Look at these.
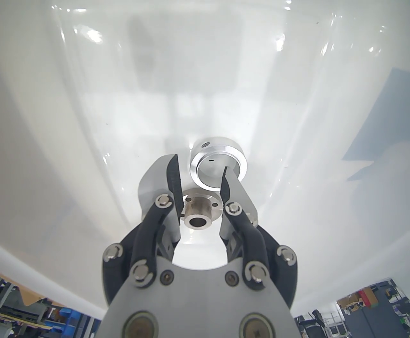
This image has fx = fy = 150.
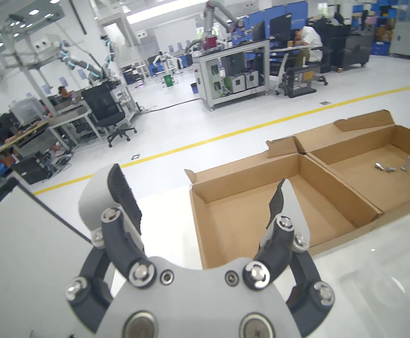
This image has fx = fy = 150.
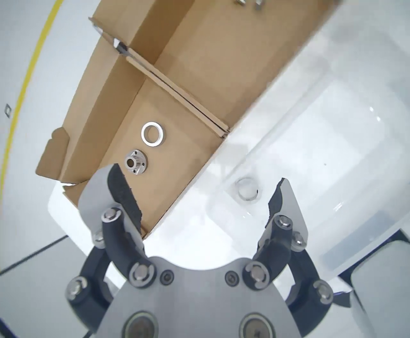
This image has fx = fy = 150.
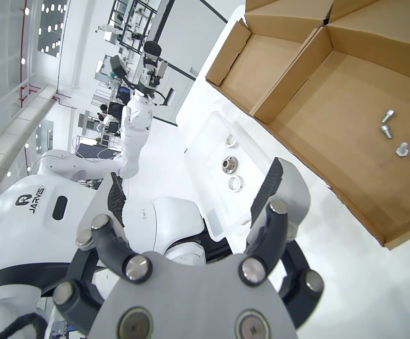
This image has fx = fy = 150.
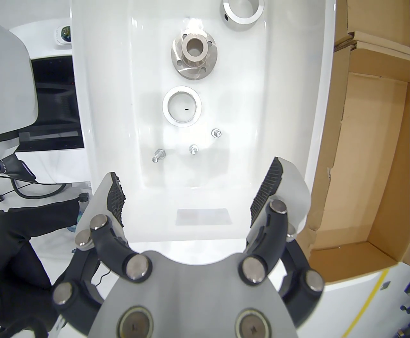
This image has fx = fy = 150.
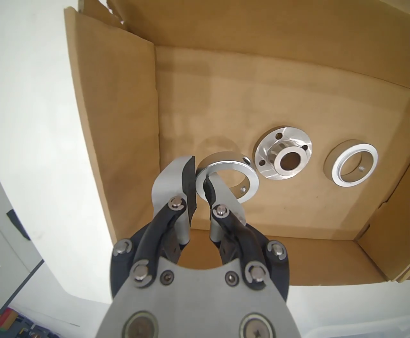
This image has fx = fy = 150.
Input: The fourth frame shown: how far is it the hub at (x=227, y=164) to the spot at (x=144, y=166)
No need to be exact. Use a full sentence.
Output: The 3D distance between the hub at (x=227, y=164) and the spot at (x=144, y=166) comes to 3720 mm.
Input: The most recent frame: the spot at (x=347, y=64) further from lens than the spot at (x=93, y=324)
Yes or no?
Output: no
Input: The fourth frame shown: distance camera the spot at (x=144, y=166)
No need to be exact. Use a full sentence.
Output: Measured from the camera, the spot at (x=144, y=166) is 3899 mm away.
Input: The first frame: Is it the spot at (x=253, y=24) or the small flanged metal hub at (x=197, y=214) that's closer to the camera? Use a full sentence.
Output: From the camera's viewpoint, the closer of the spot at (x=253, y=24) and the small flanged metal hub at (x=197, y=214) is the spot at (x=253, y=24).
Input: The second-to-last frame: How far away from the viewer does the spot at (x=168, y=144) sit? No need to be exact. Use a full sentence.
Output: The distance between the lens and the spot at (x=168, y=144) is 216 mm.
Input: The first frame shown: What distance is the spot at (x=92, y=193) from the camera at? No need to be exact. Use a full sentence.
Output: Relative to the camera, the spot at (x=92, y=193) sits at a depth of 170 mm.
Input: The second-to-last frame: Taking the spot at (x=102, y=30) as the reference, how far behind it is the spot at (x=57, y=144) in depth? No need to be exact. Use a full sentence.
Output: The additional distance from the camera to the spot at (x=57, y=144), beyond the spot at (x=102, y=30), is 378 mm.
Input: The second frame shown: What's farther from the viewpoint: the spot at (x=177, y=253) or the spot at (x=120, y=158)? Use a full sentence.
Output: Of the spot at (x=177, y=253) and the spot at (x=120, y=158), the one with the larger depth is the spot at (x=120, y=158).
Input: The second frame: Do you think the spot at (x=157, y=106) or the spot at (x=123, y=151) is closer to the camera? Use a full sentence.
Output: Comparing the spot at (x=157, y=106) with the spot at (x=123, y=151), the nearer to the camera is the spot at (x=123, y=151).
